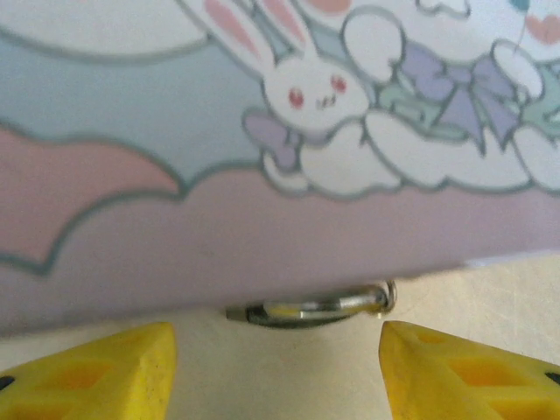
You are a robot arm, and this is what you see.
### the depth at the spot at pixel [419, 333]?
about 8.0 centimeters

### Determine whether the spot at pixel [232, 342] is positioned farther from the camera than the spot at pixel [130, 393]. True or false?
true

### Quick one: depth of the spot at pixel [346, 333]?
about 11.4 centimeters

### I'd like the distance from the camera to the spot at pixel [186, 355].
about 9.9 centimeters

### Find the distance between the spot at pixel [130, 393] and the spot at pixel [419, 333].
about 6.4 centimeters

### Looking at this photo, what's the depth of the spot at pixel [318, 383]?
about 10.8 centimeters

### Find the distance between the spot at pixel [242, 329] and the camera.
about 10.5 centimeters

